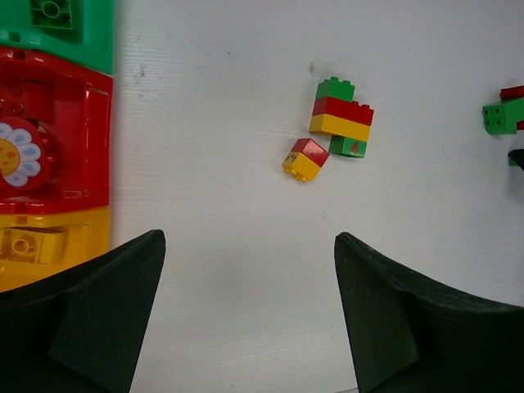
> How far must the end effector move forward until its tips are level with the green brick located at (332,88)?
~24.0 cm
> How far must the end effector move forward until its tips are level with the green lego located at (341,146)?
~20.3 cm
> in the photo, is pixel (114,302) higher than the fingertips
no
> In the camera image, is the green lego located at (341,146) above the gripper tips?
yes
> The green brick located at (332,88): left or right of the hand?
right
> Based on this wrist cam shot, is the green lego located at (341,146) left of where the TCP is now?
no
